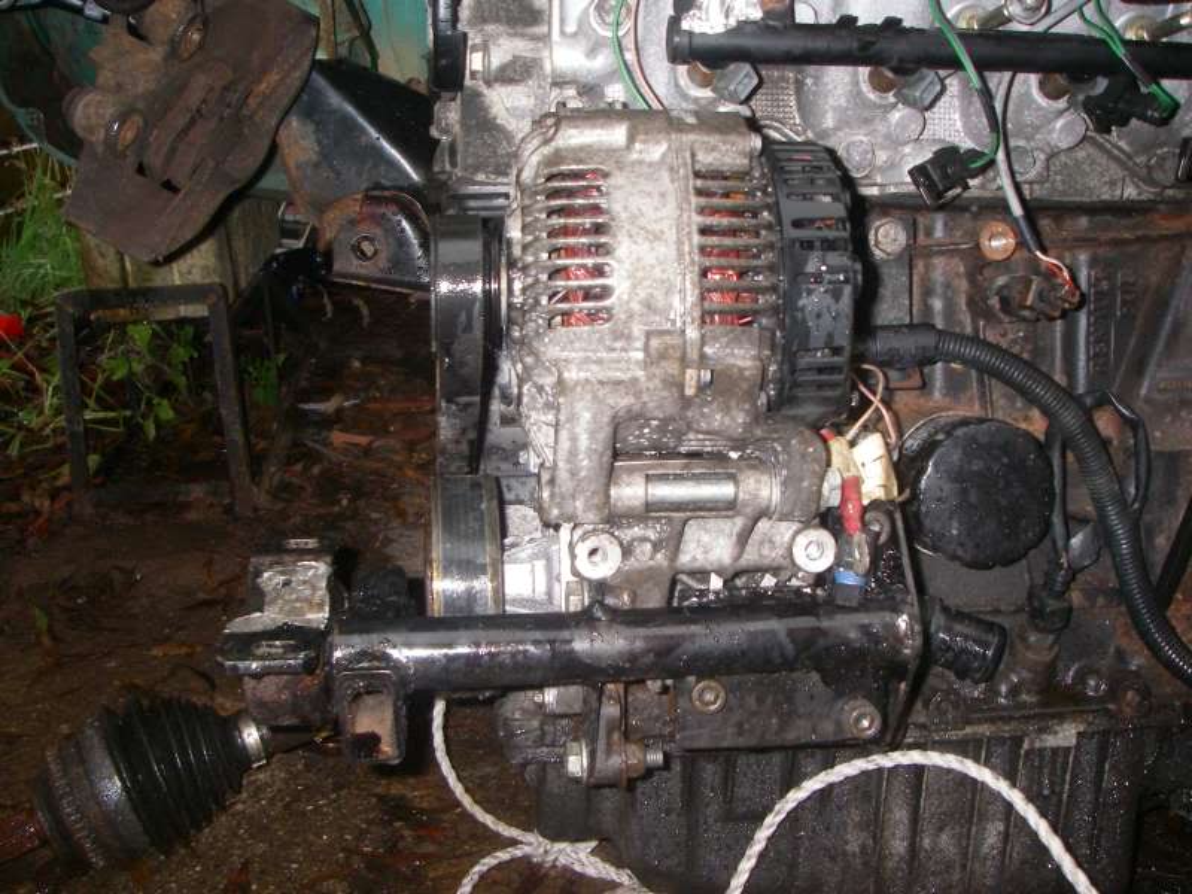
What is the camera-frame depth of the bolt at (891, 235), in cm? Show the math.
Edge pixels: (888, 216), (888, 259)
True size across the view ≈ 2.3 cm
Apparent size = 259 − 216 = 43 px
Focal length ≈ 1310 px
Depth = focal length × true size ÷ apparent size = 1310 × 2.3 ÷ 43 = 70.1 cm
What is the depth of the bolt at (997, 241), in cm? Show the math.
Edge pixels: (997, 220), (997, 261)
True size across the view ≈ 2.3 cm
Apparent size = 261 − 220 = 41 px
Depth = focal length × true size ÷ apparent size = 1310 × 2.3 ÷ 41 = 73.5 cm
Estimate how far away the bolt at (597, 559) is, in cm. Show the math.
Edge pixels: (597, 530), (597, 581)
True size across the view ≈ 2.4 cm
Apparent size = 581 − 530 = 51 px
Depth = focal length × true size ÷ apparent size = 1310 × 2.4 ÷ 51 = 61.6 cm
